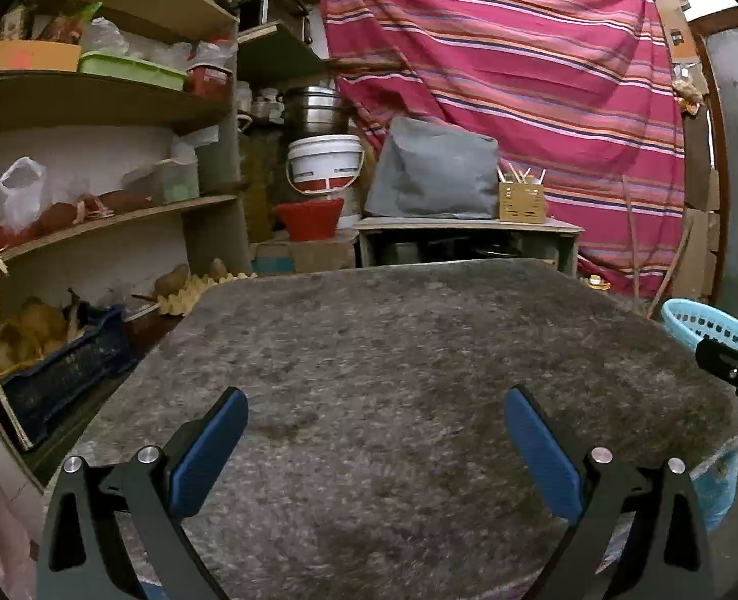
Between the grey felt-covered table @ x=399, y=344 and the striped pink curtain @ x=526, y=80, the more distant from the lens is the striped pink curtain.
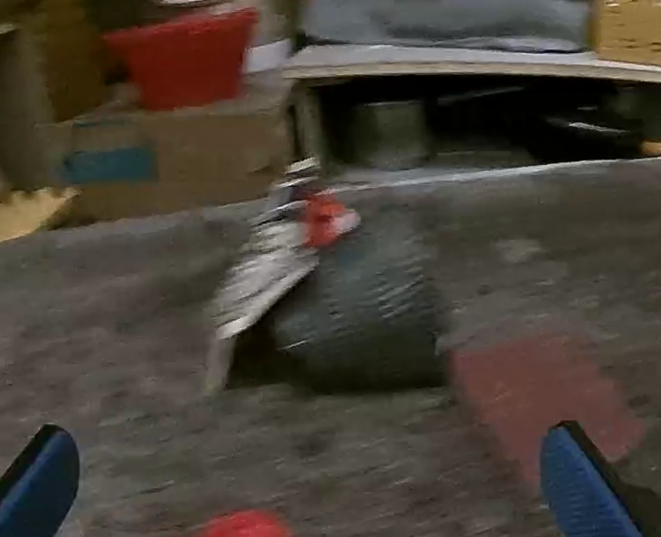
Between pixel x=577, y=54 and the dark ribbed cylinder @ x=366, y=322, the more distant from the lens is pixel x=577, y=54.
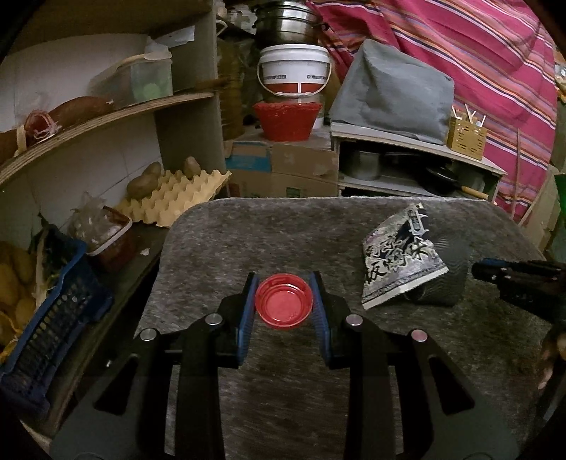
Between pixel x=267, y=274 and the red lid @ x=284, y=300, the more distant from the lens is pixel x=267, y=274.
